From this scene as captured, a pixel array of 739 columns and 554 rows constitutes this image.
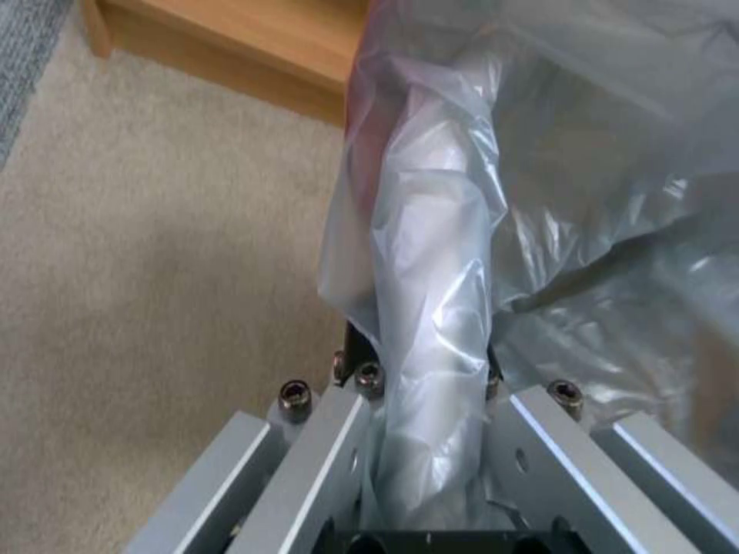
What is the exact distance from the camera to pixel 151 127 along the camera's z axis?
1.262ft

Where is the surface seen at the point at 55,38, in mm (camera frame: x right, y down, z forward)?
(-314, -179, 375)

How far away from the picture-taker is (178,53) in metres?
0.396

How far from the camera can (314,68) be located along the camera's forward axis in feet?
1.308

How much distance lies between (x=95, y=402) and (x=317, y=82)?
1.001 feet

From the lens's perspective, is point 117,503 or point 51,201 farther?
point 51,201

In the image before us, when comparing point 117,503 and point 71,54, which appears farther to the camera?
point 71,54

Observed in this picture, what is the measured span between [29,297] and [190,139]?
0.576 feet

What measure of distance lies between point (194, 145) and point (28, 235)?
0.502ft

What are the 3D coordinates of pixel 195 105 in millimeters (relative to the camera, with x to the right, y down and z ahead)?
(-190, -139, 409)

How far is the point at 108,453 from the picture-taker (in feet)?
0.978

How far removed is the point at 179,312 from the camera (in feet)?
1.136

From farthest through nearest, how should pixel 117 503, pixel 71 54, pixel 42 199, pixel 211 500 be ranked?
pixel 71 54 → pixel 42 199 → pixel 117 503 → pixel 211 500

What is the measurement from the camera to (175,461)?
313 mm

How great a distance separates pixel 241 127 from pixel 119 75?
0.124 meters

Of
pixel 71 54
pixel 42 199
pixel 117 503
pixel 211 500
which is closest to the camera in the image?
pixel 211 500

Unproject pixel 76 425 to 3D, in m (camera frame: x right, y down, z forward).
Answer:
(-0.232, 0.089, 0.296)

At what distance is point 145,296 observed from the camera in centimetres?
34.0

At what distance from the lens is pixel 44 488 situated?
27.9 centimetres

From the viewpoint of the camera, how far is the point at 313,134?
17.88 inches

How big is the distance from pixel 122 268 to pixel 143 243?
0.024m

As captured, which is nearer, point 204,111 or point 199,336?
point 199,336

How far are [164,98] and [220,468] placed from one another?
1.351 feet
